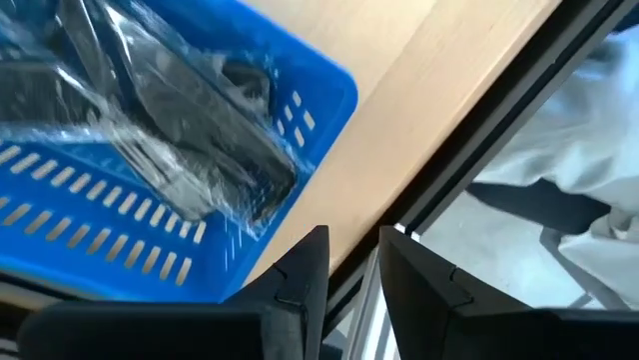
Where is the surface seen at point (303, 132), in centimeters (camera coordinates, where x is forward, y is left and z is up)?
(12.0, 0.7, 1.9)

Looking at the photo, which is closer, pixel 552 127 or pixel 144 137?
pixel 144 137

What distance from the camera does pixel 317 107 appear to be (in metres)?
0.11

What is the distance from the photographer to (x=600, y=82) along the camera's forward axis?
0.28 metres

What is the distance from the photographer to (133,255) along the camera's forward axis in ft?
0.44

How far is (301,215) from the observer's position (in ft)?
0.60

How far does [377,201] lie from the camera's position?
0.18 meters

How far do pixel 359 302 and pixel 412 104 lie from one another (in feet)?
0.38

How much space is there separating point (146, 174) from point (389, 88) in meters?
0.12

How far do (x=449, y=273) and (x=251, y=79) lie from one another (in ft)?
0.36

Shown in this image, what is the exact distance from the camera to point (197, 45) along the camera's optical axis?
133mm

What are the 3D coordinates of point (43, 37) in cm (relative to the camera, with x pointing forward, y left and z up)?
(12.2, 10.6, 5.6)

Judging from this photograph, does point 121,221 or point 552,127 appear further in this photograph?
point 552,127

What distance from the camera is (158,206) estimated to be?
6.15 inches

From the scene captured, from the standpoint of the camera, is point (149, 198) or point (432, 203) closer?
point (149, 198)

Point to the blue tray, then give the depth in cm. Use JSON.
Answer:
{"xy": [299, 110], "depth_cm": 12.8}

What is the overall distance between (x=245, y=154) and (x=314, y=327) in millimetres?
87

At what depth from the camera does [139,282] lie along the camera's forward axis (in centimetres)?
12.7
